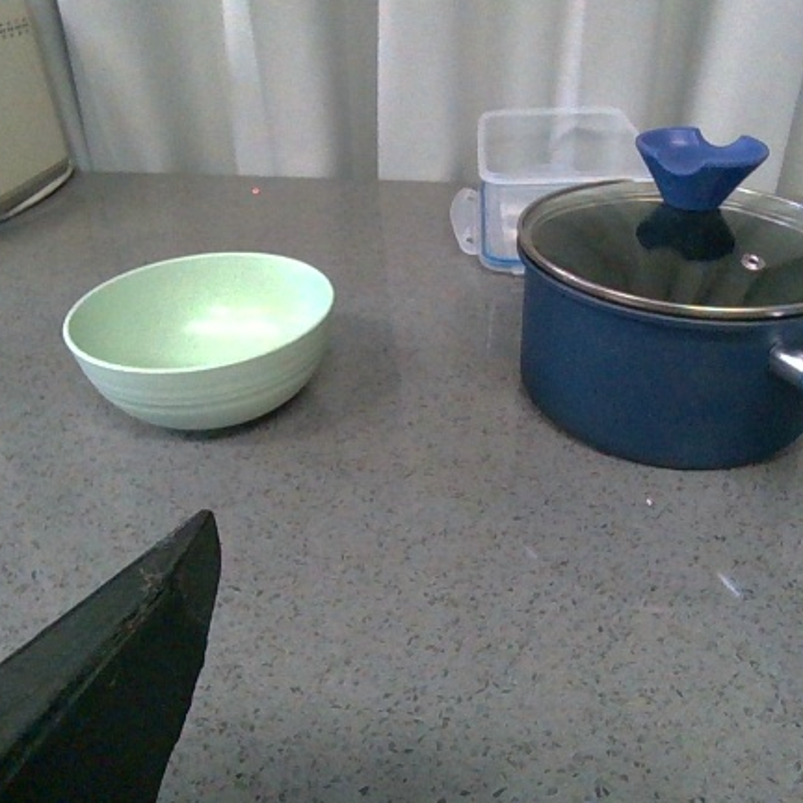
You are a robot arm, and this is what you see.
Which lateral side of the fingertips, as seen in the photo, is the green bowl at (x=201, y=339) on?

Left.

Going by the photo, to move the green bowl at (x=201, y=339) to where the dark navy pot at (x=690, y=329) is, would you go right or left?

Right.

